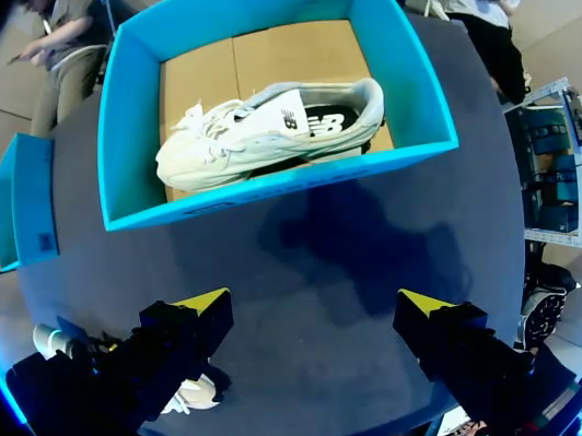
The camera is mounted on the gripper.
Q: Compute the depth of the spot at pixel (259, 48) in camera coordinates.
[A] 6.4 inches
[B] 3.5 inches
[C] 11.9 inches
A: [C]
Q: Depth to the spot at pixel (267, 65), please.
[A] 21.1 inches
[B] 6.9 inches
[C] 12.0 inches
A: [C]
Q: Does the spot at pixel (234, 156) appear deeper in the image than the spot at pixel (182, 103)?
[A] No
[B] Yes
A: [A]
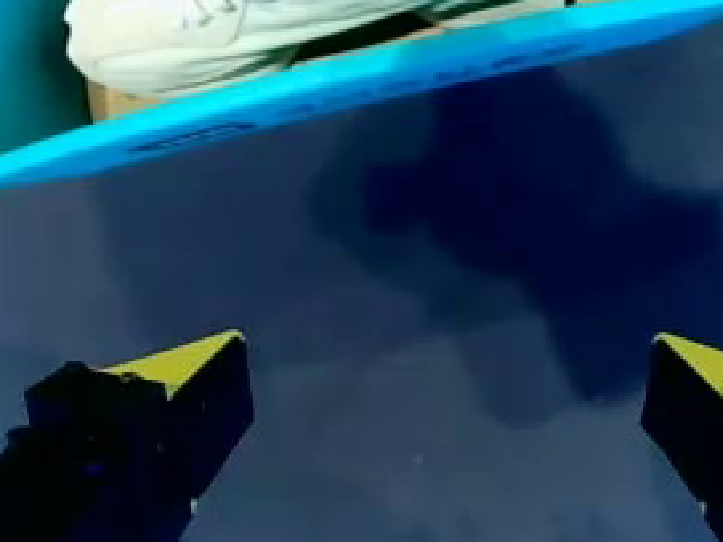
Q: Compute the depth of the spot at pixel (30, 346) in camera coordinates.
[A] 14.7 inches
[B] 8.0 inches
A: [A]
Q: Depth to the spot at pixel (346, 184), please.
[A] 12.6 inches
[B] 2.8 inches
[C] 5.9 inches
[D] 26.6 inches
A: [A]
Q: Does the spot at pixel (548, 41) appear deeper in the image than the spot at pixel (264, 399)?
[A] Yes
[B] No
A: [B]
